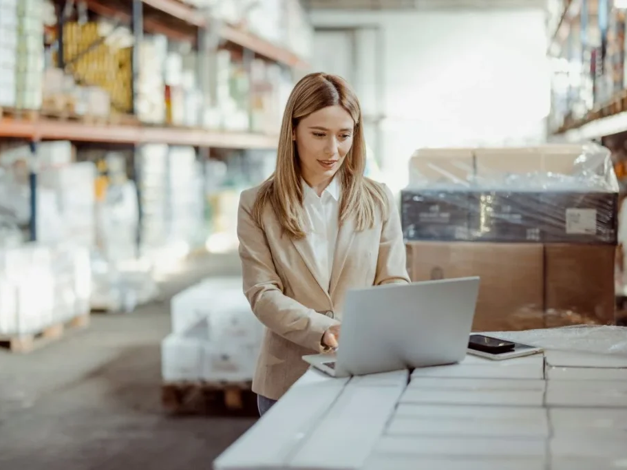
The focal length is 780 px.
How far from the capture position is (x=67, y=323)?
6.61m

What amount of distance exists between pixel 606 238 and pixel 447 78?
13.2 m

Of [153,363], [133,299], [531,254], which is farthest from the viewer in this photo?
[133,299]

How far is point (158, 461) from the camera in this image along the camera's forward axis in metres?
3.63

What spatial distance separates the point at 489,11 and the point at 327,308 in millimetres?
15168

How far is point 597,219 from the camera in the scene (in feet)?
11.1

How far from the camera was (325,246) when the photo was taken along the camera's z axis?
92.4 inches

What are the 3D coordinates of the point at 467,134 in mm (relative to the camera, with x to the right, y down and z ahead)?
(3113, -2030, 15717)

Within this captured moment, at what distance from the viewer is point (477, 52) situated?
1606cm

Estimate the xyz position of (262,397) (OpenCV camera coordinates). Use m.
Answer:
(-0.15, 0.49, 2.36)

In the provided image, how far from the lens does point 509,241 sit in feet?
11.3

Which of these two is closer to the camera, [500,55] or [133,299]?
[133,299]

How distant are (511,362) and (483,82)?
48.4ft

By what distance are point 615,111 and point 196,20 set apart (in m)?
5.81

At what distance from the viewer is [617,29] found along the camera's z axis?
4877 millimetres

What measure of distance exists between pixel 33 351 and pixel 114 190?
2690mm

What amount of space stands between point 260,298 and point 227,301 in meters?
2.55

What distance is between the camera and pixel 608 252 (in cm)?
338

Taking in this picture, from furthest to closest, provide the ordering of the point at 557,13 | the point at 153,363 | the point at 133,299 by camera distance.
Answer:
the point at 557,13 > the point at 133,299 > the point at 153,363

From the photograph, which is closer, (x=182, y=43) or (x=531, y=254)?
(x=531, y=254)

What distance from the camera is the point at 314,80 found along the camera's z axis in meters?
2.21

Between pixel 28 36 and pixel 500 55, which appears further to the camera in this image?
pixel 500 55

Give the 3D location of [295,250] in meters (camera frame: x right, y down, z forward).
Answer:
(-0.05, 0.05, 2.29)
